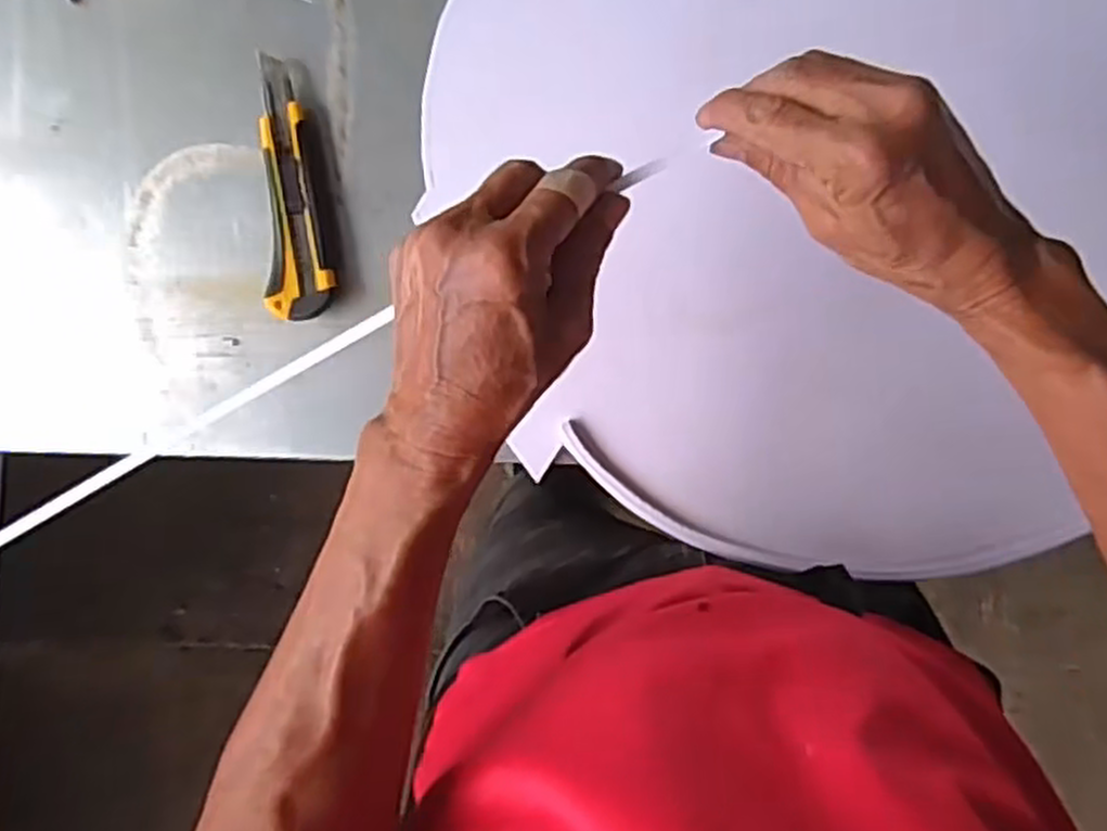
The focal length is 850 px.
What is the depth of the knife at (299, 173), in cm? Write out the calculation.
Opposite edges: (285, 61), (293, 323)
Real span across the view ~ 16.8 cm
Span in pixels = sqrt((293 - 285)**2 + (323 - 61)**2) = 262 px
Distance = focal length * real span / span in pixels = 850 * 16.8 / 262 = 54.5 cm
